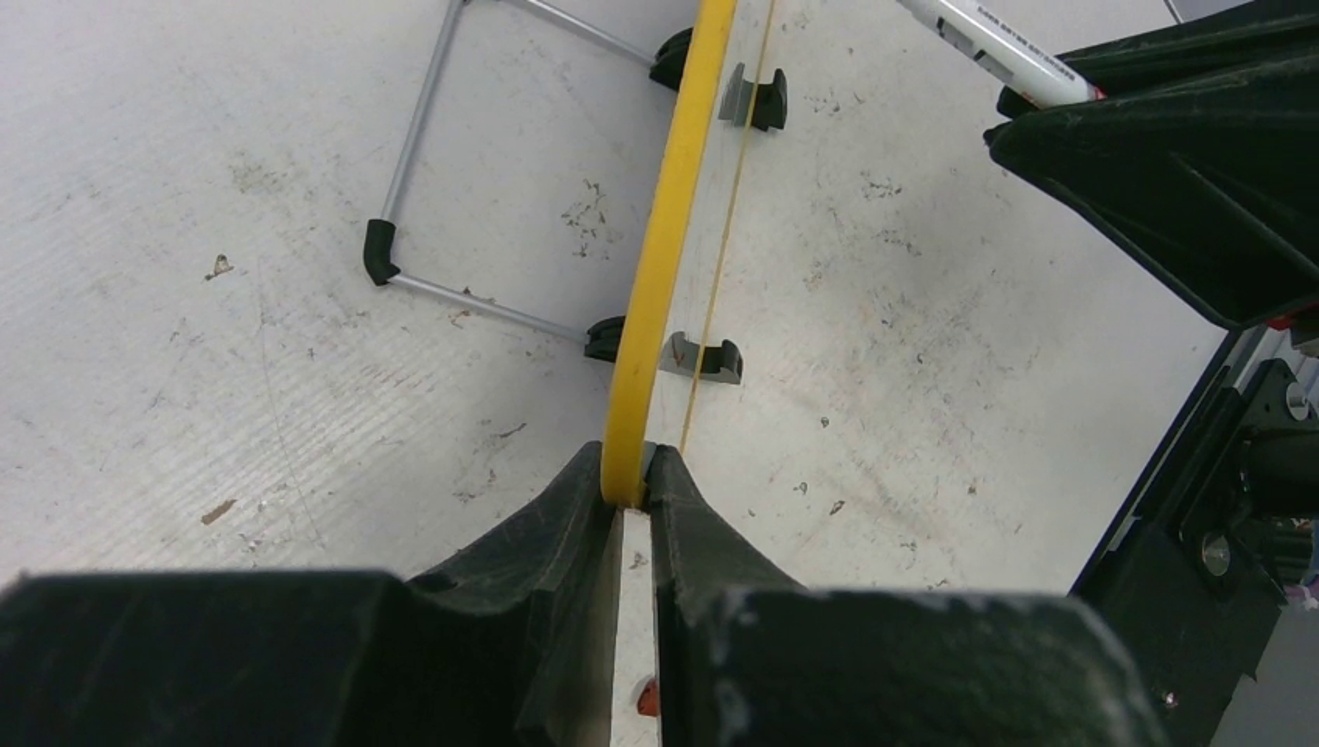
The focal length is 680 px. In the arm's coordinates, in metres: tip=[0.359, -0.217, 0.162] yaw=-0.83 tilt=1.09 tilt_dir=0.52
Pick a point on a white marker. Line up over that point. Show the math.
White marker: pixel (986, 39)
Where the gripper would land: (507, 473)
Error right in the picture ≈ 0.072 m
Error up in the picture ≈ 0.098 m
Picture right, in the arm's axes = (cos(yaw), sin(yaw)) = (cos(-0.83), sin(-0.83)) = (0.675, -0.738)
Picture up, in the arm's axes = (-sin(yaw), cos(yaw)) = (0.738, 0.675)
Move = error right · picture right + error up · picture up = 0.072 · (0.675, -0.738) + 0.098 · (0.738, 0.675) = (0.121, 0.013) m
New position = tip + move = (0.359, -0.217) + (0.121, 0.013) = (0.480, -0.204) m
Length of the move = √(0.121² + 0.013²) = 0.122 m
Lined up to begin with (within 0.02 m)? 0.122 ≥ 0.02, so no
